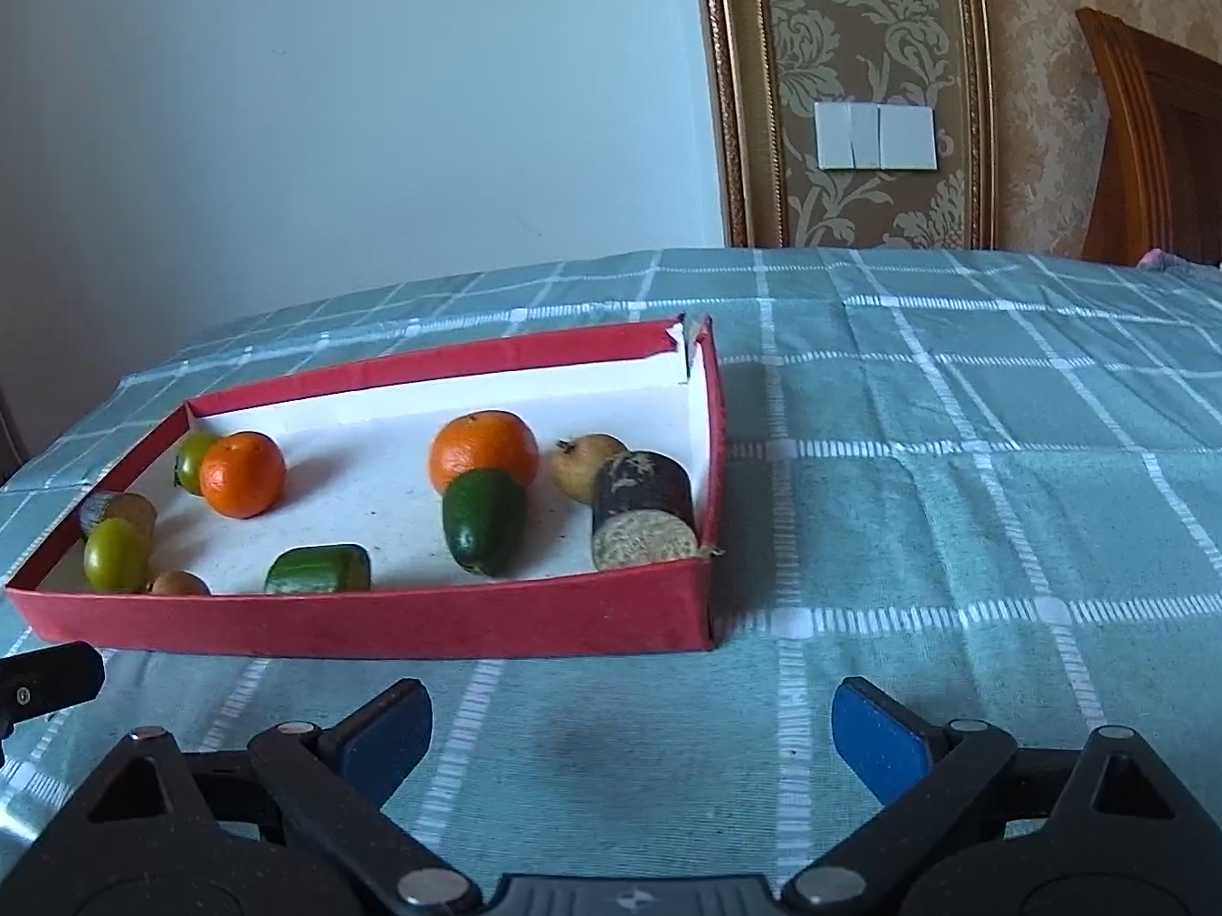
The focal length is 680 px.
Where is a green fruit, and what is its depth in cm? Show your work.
Pixel: (486, 508)
Opposite edges: (443, 522), (525, 522)
Span in pixels = 525 − 443 = 82 px
Actual span ≈ 2.9 cm
Distance = focal length × actual span / span in pixels = 680 × 2.9 / 82 = 24.0 cm
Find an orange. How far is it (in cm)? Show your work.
Pixel: (491, 439)
Opposite edges: (429, 455), (536, 446)
Span in pixels = √((536 − 429)² + (455 − 446)²) = 107 px
Actual span ≈ 4.3 cm
Distance = focal length × actual span / span in pixels = 680 × 4.3 / 107 = 27.3 cm
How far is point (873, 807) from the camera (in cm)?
14.7
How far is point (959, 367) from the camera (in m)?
0.343
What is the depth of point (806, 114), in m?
0.712
